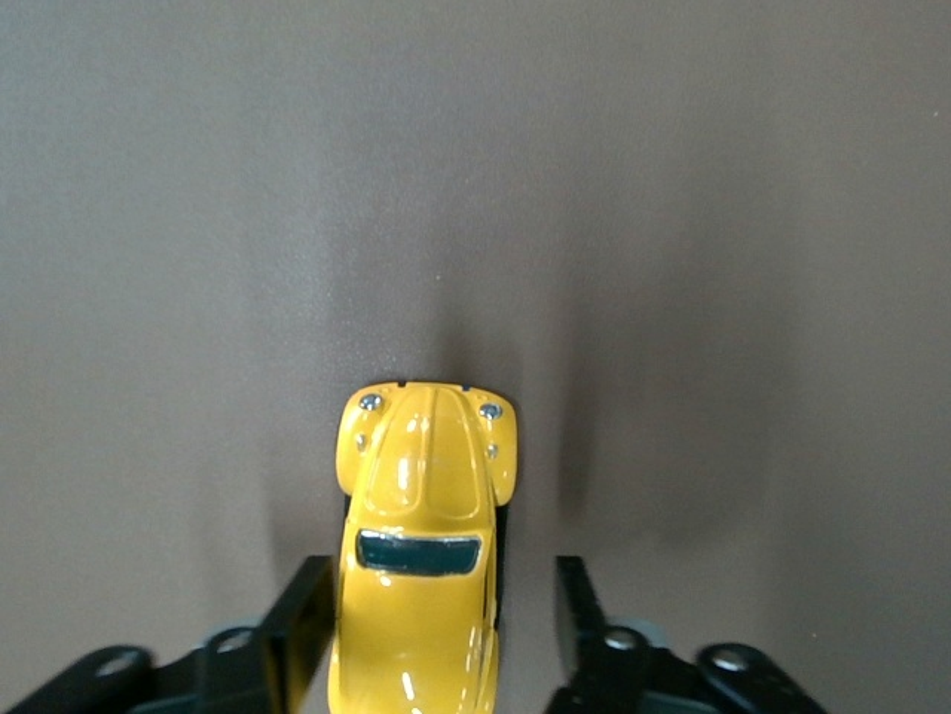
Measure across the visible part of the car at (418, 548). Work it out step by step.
Physical span ≈ 3.9 cm
Opposite edges: (342, 546), (501, 552)
Span in the image = √((501 - 342)² + (552 - 546)²) = 159 px
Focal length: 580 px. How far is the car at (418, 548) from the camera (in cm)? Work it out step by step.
Distance = focal length × physical span / span in the image = 580 × 3.9 / 159 = 14.2 cm
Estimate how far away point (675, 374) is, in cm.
16.6
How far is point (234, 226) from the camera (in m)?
0.160
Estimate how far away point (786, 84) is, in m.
0.159
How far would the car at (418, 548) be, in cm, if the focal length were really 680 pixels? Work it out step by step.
Distance = focal length × physical span / span in the image = 680 × 3.9 / 159 = 16.7 cm
